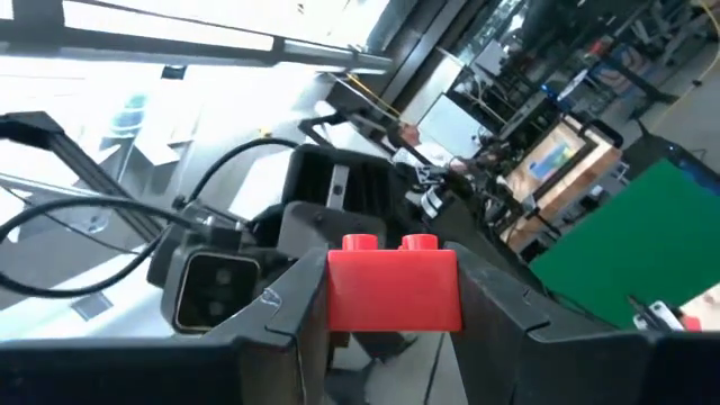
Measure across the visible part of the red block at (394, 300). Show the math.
Physical span ≈ 2.0 cm
Endpoints: (394, 249), (395, 330)
Apparent span = √((395 - 394)² + (330 - 249)²) = 81 px
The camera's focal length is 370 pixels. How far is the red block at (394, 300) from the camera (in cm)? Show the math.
Depth = focal length · physical span / apparent span = 370 · 2.0 / 81 = 9.1 cm
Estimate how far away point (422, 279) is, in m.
0.092
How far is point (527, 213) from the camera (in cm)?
145.9
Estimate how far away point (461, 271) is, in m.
0.087
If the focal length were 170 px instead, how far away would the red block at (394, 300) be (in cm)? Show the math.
Depth = focal length · physical span / apparent span = 170 · 2.0 / 81 = 4.2 cm
